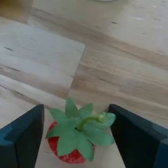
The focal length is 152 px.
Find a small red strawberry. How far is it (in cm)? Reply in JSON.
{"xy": [72, 139], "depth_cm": 9.1}
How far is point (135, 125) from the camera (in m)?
0.072
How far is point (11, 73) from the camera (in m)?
0.120
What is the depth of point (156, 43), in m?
0.096
